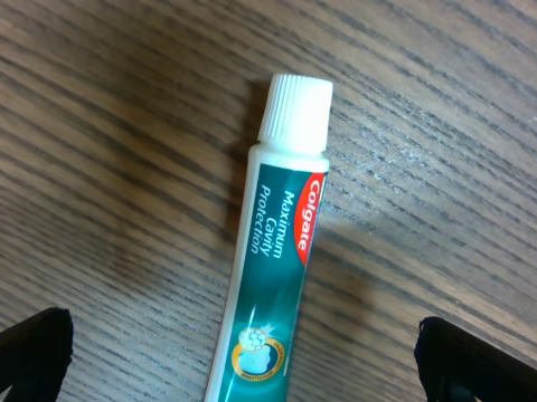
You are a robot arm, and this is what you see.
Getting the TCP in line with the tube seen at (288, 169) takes 1.2 cm to the right and 4.0 cm up.
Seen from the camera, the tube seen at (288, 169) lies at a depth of 8.9 cm.
